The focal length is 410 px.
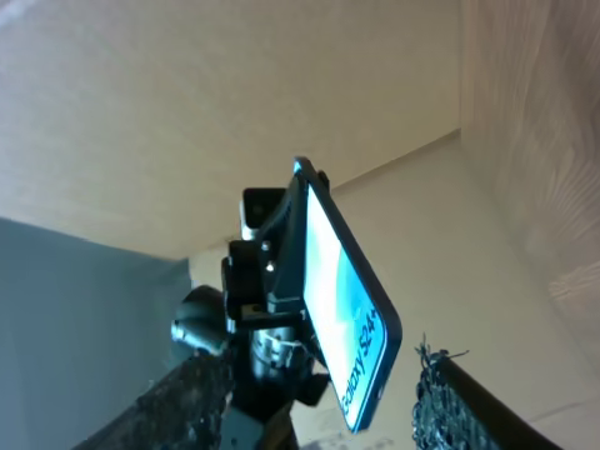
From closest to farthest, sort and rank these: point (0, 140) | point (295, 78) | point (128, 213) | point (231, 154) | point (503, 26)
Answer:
point (503, 26)
point (0, 140)
point (295, 78)
point (231, 154)
point (128, 213)

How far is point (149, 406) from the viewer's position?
0.07 m

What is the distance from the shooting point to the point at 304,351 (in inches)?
12.29

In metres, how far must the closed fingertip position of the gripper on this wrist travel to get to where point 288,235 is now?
0.17

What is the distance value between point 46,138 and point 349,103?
0.44 meters

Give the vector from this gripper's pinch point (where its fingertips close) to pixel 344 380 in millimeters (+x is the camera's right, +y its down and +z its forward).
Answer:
(16, 44, 108)

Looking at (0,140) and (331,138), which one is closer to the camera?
(0,140)

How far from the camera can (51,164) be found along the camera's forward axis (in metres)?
0.56

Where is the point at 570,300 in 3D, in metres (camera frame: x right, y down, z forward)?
(0.494, 0.138, 0.702)

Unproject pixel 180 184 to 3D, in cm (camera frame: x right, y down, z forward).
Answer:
(-20.3, -7.0, 71.3)

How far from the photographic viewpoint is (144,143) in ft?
1.94

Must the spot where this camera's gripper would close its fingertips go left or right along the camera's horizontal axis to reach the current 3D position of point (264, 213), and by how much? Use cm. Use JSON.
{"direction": "left", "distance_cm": 3.5}

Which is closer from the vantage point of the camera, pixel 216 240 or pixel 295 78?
pixel 295 78

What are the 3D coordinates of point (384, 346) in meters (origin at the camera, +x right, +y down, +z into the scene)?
(0.034, 0.049, 0.160)

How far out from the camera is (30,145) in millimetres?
521

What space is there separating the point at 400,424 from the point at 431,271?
328 mm

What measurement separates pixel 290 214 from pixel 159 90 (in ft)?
1.13

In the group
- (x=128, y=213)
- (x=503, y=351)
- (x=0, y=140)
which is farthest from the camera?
(x=503, y=351)

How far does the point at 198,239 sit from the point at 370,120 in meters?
0.46

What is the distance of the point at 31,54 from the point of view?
0.42 m

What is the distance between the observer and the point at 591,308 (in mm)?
615

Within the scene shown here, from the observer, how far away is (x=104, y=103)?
0.50 metres

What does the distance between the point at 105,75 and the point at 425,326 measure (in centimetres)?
74.3

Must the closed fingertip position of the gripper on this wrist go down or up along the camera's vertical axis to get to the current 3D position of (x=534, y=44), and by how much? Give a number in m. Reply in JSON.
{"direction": "up", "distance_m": 0.226}

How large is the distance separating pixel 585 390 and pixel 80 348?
123.4cm

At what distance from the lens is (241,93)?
0.57m
